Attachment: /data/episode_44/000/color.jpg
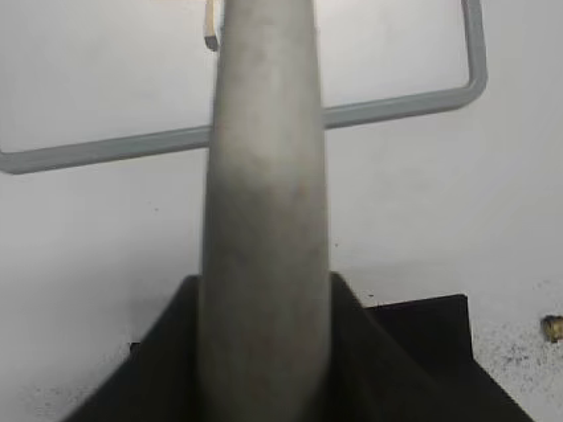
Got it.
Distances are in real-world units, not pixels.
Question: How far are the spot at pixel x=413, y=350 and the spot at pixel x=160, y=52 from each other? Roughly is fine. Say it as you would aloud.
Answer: One hundred seventy-nine millimetres

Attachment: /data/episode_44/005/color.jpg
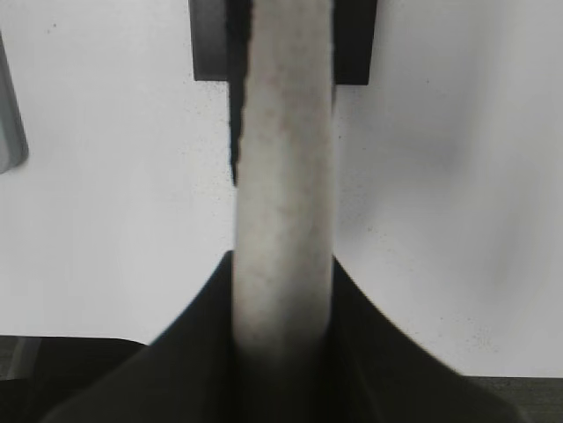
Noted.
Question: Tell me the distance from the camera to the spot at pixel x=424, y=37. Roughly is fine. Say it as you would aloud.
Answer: One hundred ninety-two millimetres

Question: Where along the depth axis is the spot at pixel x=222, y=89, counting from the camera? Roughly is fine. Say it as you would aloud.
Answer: Two hundred three millimetres

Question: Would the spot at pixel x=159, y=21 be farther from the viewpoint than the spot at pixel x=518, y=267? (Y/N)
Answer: N

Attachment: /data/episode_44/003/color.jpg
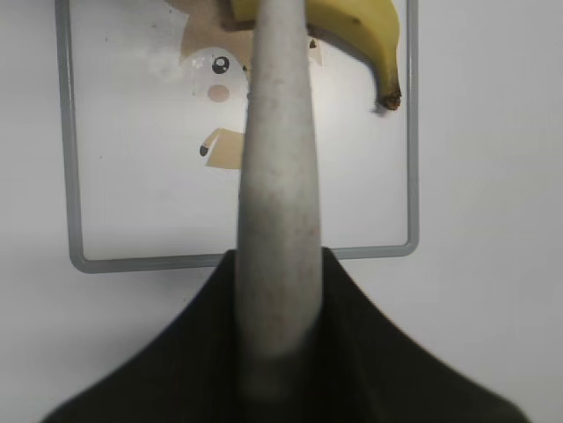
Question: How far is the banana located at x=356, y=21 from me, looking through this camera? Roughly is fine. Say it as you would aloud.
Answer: Two hundred fifty-two millimetres

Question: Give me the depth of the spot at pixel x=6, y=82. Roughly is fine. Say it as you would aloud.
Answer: Two hundred sixty-one millimetres

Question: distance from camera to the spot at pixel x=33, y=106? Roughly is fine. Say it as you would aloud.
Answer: Two hundred sixty-three millimetres

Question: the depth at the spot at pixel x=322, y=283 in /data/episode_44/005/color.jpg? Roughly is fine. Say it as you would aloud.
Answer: Seventy-six millimetres

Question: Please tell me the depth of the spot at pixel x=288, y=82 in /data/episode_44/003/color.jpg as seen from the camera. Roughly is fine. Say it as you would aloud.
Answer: Eighty-nine millimetres

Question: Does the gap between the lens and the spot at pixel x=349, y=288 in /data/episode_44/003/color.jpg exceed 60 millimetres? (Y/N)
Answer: Y

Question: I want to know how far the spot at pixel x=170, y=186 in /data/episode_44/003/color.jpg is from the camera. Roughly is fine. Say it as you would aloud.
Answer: Two hundred seventy-four millimetres

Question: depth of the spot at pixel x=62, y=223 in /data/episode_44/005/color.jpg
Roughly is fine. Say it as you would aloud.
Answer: Two hundred thirty-seven millimetres

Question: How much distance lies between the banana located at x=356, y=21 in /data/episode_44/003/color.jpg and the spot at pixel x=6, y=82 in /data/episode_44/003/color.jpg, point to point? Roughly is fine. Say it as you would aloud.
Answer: Two hundred eleven millimetres

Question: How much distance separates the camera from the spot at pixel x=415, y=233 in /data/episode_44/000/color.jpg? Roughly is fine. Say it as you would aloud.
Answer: Three hundred six millimetres

